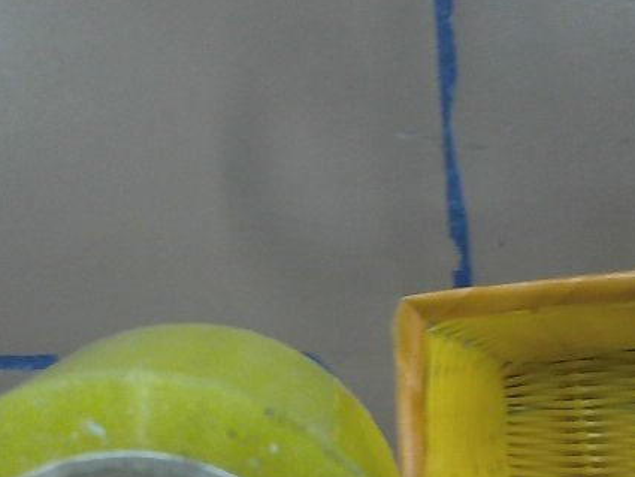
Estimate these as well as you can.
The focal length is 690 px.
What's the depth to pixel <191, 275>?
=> roughly 42.9 cm
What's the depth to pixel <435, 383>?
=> roughly 29.6 cm
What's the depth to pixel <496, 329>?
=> roughly 29.9 cm
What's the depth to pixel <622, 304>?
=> roughly 27.1 cm
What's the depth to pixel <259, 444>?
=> roughly 10.8 cm
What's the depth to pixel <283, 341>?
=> roughly 40.0 cm
